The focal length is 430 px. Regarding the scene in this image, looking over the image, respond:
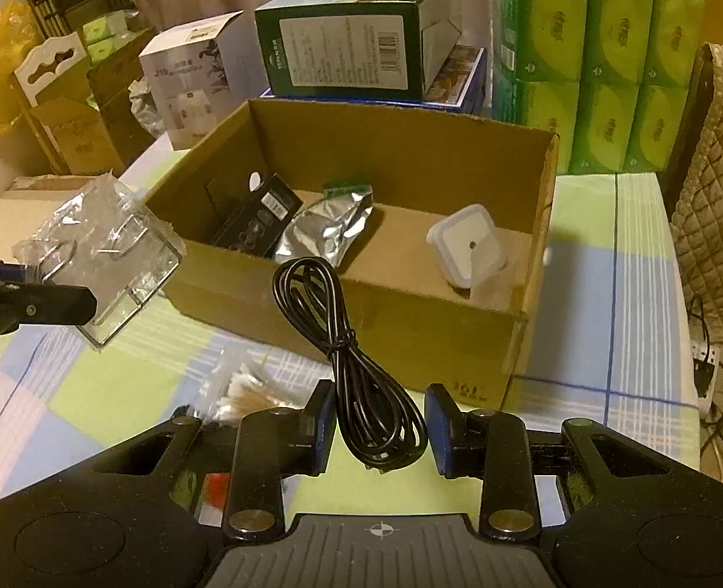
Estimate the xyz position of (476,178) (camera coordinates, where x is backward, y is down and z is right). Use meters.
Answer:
(-0.418, -0.114, 0.113)

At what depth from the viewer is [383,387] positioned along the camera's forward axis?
13.4 cm

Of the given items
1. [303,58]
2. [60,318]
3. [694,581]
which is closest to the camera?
[694,581]

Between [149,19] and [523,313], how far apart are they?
6.740 feet

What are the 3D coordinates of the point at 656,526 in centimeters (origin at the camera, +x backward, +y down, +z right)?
(-4.8, 3.5, 4.3)

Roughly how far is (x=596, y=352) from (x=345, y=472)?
0.237 m

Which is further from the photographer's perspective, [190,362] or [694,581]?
[190,362]

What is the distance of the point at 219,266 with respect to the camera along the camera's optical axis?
1.030ft

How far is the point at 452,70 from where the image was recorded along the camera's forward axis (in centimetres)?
52.8

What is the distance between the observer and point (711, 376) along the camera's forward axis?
52.8 centimetres

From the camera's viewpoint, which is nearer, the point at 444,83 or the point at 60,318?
the point at 60,318

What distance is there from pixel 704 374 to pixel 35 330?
962 millimetres

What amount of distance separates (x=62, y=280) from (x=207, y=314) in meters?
0.225

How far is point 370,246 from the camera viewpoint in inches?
18.15

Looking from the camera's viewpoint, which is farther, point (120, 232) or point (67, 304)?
point (120, 232)

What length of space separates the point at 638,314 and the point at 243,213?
389 millimetres

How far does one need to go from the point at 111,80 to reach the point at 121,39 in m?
0.263

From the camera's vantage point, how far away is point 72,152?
1.159m

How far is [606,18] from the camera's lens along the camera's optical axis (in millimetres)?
343

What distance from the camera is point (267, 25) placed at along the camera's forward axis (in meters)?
0.450

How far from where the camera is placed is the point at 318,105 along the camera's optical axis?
1.391ft

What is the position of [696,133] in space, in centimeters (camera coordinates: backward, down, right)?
(-46.1, -22.6, 47.0)

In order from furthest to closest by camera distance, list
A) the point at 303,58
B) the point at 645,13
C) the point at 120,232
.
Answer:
the point at 303,58 → the point at 645,13 → the point at 120,232
